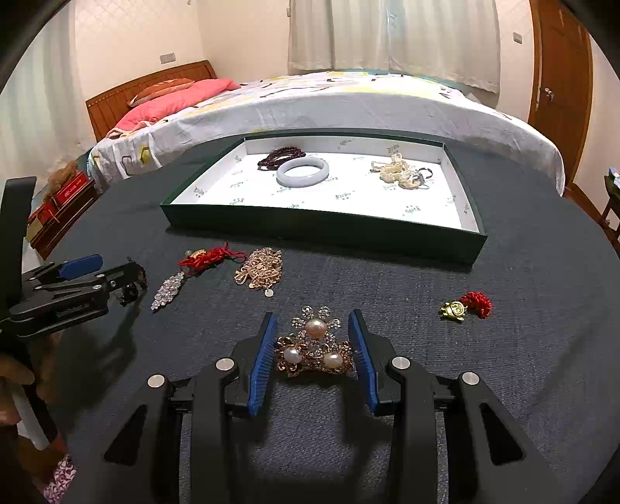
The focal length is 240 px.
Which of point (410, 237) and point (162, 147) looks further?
point (162, 147)

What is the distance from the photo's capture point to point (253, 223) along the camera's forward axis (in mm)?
209

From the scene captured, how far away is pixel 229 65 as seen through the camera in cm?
154.3

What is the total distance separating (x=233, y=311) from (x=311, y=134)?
0.955ft

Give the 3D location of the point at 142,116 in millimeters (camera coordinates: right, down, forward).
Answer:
(-916, -764, 846)

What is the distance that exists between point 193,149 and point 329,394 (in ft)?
2.128

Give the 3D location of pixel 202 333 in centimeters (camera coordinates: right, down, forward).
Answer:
(-8.1, 5.4, 15.5)

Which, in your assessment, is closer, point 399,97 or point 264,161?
point 264,161

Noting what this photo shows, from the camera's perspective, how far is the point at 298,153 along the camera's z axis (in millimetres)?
334

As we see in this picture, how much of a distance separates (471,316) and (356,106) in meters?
0.503

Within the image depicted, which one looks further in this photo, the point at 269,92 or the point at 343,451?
the point at 269,92

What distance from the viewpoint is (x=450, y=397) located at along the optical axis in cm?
6.0

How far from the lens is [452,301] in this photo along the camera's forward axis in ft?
0.499

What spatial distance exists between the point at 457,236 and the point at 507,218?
0.141m

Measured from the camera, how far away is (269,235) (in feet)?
0.705

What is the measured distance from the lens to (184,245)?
0.749 feet

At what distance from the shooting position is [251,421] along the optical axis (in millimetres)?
112

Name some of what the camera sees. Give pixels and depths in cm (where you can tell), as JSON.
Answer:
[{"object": "gold pearl brooch", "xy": [314, 353], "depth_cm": 12.0}, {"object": "green tray", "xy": [321, 230], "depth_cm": 19.2}, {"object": "dark red bead bracelet", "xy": [279, 157]}, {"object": "bed", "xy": [348, 101], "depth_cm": 45.7}, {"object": "pearl string", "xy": [398, 174]}, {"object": "crystal drop", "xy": [167, 290], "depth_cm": 17.8}]
